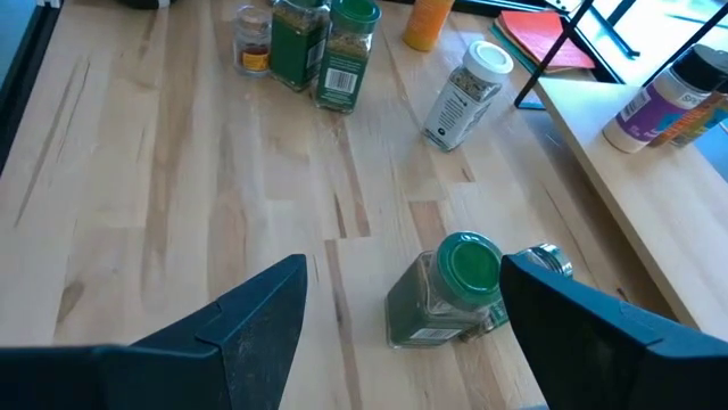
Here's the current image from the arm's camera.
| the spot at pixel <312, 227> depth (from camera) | 0.31 m |
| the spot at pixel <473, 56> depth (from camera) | 0.33 m |
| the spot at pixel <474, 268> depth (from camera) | 0.20 m |
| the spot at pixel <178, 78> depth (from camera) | 0.37 m |
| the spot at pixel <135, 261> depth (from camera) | 0.26 m |
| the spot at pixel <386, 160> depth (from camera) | 0.38 m |
